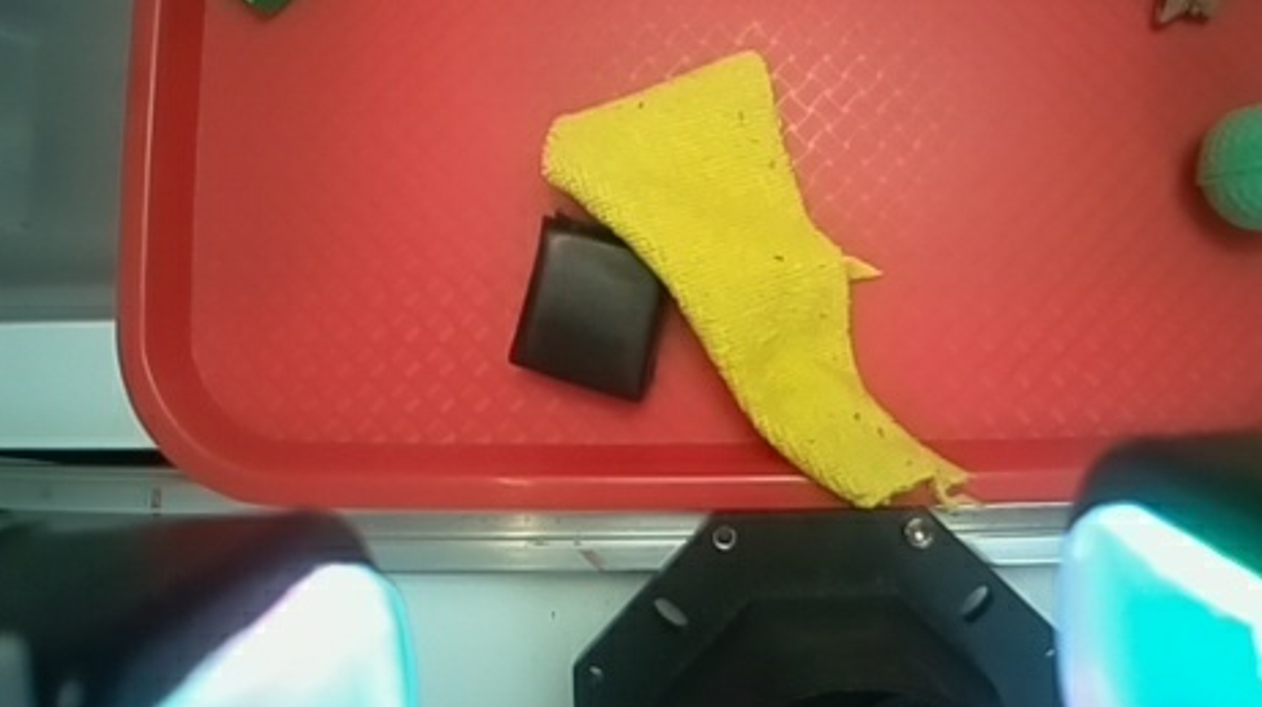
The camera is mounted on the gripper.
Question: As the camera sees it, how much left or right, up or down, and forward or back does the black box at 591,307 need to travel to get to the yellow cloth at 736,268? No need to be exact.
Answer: Right: 0.04 m, up: 0.01 m, forward: 0.01 m

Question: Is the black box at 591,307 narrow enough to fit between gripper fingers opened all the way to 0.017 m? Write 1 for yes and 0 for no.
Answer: 0

